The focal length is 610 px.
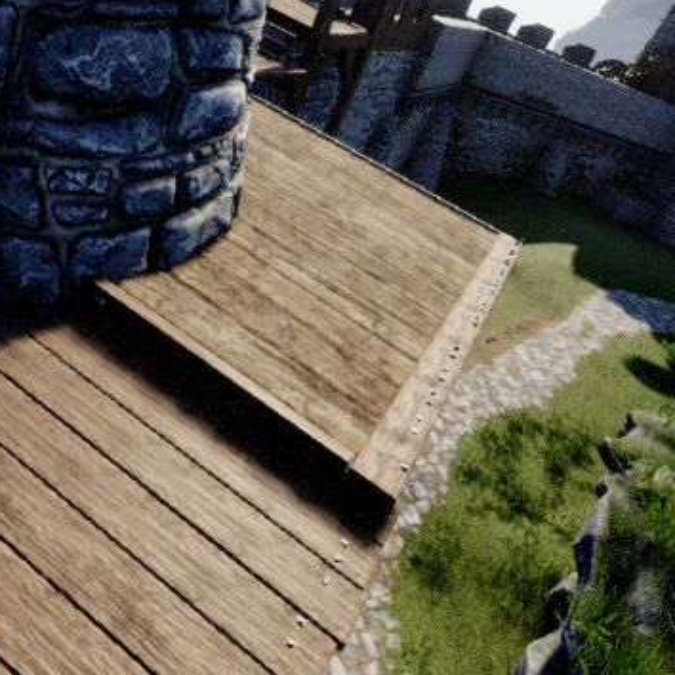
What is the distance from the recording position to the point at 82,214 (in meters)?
3.66

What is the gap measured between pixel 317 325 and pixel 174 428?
1458 mm

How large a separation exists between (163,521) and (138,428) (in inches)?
22.6

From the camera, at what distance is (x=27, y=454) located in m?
3.00

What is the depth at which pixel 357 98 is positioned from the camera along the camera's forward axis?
1889 cm

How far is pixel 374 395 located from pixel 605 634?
5.69 metres

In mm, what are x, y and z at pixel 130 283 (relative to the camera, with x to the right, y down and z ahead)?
(-1405, -382, 4053)

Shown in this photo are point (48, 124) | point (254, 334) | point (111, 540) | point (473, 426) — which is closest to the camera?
point (111, 540)

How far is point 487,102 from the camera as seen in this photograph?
3097 cm

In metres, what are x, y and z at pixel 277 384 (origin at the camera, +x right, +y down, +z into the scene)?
(-0.39, 0.27, 3.90)

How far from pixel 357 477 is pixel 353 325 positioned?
1492 mm

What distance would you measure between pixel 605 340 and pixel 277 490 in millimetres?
19983

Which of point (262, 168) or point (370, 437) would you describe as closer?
point (370, 437)

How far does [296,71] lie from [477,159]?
2469 centimetres

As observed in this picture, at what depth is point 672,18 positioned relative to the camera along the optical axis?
1478 inches

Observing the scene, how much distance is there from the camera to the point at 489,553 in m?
11.5

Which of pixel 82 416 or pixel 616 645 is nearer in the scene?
pixel 82 416

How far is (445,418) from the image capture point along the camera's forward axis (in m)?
14.1

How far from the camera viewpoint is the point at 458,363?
490cm

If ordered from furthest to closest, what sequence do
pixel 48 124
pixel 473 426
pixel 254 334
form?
pixel 473 426 > pixel 254 334 > pixel 48 124

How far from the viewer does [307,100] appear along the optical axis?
15579 millimetres

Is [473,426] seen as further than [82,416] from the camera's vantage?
Yes

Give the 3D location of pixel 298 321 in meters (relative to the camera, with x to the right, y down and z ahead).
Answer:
(-0.30, -0.14, 4.51)
